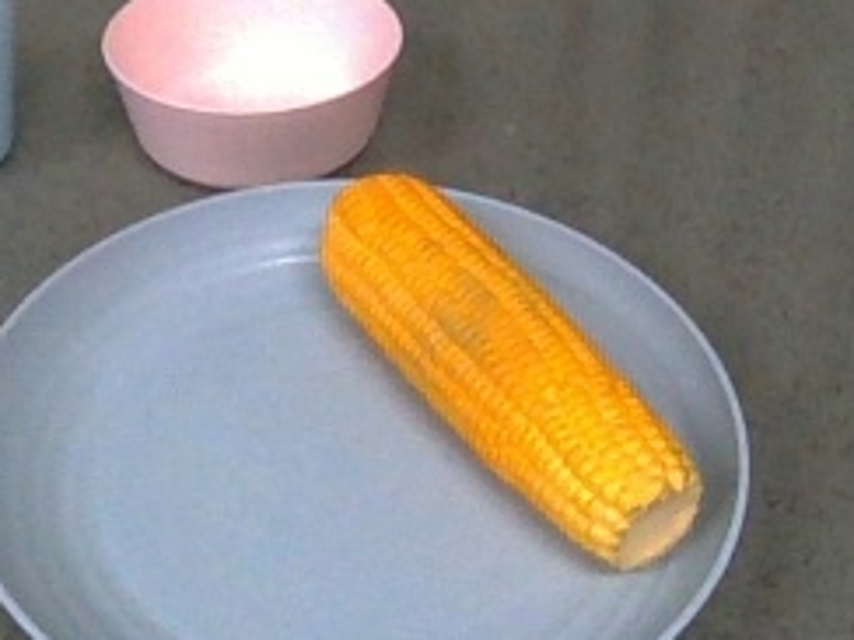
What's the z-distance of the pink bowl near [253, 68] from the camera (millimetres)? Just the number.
618

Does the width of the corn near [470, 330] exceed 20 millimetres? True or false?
true

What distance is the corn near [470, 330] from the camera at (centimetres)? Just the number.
40.7

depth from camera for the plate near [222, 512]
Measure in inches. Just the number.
16.0

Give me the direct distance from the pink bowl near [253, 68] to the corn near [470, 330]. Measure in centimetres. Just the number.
24.1

